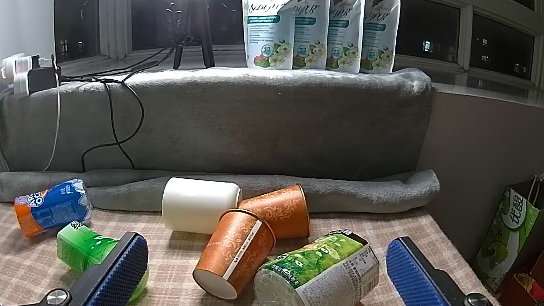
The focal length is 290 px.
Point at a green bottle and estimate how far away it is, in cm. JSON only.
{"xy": [81, 248], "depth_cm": 25.6}
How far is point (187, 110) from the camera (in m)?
0.410
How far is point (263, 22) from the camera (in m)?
0.473
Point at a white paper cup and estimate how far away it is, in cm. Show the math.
Pixel: (193, 206)
Edges: (197, 233), (203, 180)
Span in pixels = √((203 − 197)² + (233 − 180)²) = 53 px
Physical span ≈ 6.8 cm
Depth = focal length × physical span ÷ span in pixels = 290 × 6.8 ÷ 53 = 37.2 cm
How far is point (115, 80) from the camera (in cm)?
39.8
